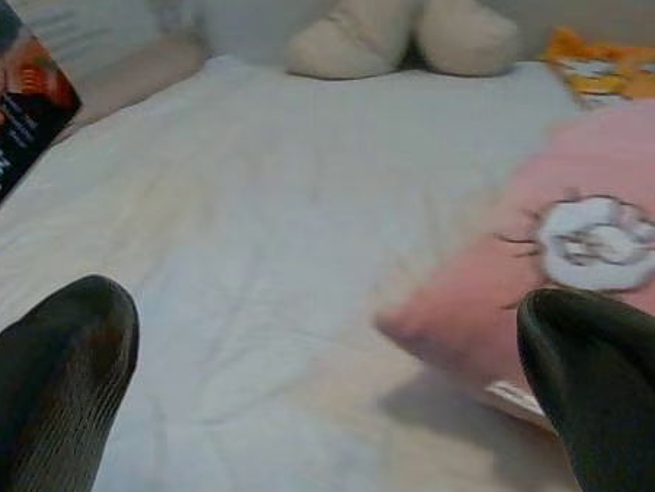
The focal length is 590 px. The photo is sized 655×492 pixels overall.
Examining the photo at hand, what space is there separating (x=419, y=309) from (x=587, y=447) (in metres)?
0.242

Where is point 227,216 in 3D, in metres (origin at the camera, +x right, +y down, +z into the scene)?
(-0.107, -0.031, 0.624)

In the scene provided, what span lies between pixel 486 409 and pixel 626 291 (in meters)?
0.117

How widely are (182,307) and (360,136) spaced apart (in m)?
0.464

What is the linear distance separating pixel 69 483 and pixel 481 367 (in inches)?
10.29

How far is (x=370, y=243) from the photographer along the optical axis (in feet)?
1.856

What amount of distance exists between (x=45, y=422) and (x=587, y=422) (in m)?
0.072

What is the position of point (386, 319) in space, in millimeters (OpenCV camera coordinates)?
(32, 41, 335)

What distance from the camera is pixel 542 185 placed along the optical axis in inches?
15.18

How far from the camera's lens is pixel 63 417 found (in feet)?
0.225

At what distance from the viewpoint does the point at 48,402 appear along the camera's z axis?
6.4 centimetres

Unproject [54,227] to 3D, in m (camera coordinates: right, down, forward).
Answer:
(-0.286, -0.019, 0.599)

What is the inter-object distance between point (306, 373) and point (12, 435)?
35.2 centimetres

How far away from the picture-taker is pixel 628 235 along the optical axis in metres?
0.328

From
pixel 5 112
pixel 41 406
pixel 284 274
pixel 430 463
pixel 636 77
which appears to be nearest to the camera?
pixel 41 406

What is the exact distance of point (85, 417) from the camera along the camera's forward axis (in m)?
0.076

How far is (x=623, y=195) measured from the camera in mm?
358

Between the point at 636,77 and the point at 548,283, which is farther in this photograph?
the point at 636,77

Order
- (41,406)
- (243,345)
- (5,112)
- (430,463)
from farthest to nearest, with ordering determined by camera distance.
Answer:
1. (243,345)
2. (430,463)
3. (5,112)
4. (41,406)

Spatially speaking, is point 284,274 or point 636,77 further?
point 636,77

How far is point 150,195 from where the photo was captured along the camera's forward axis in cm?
68.1

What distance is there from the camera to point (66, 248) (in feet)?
1.819

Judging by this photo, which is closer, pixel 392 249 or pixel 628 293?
pixel 628 293
